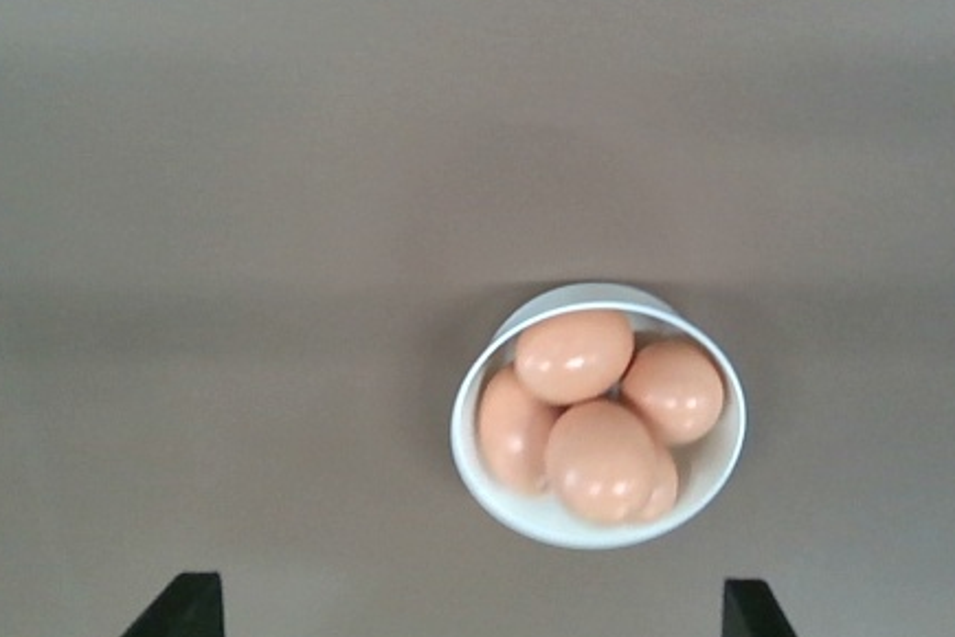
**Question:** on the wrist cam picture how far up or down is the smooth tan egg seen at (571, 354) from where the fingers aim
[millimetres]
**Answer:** Move 14 millimeters up.

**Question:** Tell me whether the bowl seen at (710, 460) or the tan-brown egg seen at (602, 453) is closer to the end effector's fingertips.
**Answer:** I'd say the tan-brown egg.

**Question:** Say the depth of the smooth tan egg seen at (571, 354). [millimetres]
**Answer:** Estimated at 328 millimeters.

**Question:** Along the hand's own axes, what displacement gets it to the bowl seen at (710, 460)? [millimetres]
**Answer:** Shift 86 millimeters right, 36 millimeters down and 191 millimeters forward.

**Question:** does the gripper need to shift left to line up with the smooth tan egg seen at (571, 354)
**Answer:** no

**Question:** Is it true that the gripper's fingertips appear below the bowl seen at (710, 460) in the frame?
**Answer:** Yes.

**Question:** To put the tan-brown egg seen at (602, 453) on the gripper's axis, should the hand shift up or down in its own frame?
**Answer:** It's down.

